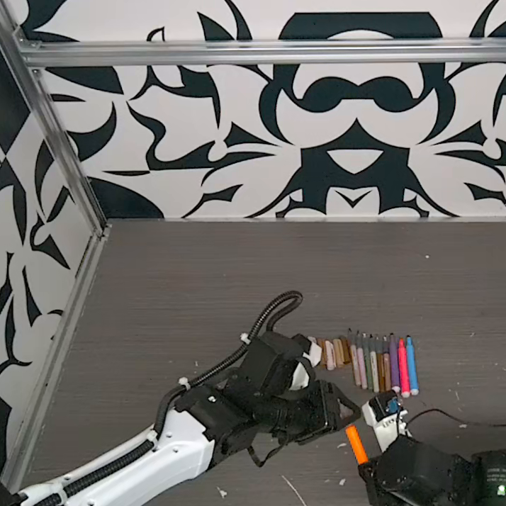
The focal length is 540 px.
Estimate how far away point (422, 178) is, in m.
1.191
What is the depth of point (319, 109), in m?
1.061
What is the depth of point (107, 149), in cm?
112.9
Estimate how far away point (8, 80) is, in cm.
95.9
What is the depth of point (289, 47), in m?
0.974
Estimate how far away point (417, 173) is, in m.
1.178
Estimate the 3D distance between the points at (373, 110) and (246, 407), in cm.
67.2
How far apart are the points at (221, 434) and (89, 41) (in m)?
0.766
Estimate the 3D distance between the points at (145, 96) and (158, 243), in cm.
35.0
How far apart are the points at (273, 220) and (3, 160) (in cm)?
55.5
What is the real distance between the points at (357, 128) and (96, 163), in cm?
56.4
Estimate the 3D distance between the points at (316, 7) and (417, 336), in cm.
61.0
